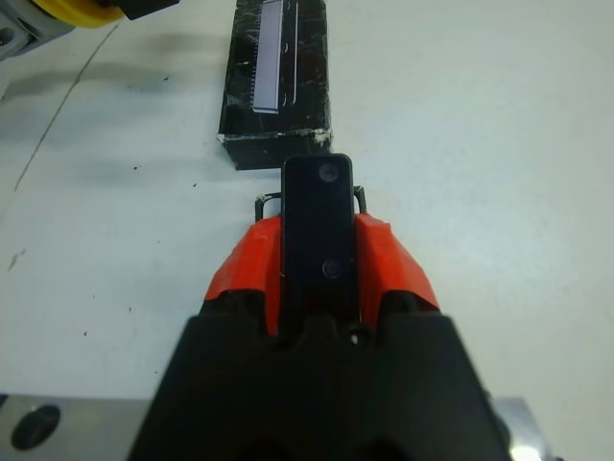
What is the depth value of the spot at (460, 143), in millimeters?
about 164 millimeters

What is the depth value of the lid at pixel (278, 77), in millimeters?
about 152 millimeters

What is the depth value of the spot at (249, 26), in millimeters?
about 168 millimeters

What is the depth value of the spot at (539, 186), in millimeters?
about 153 millimeters

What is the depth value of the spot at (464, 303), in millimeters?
about 133 millimeters

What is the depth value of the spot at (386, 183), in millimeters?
about 156 millimeters

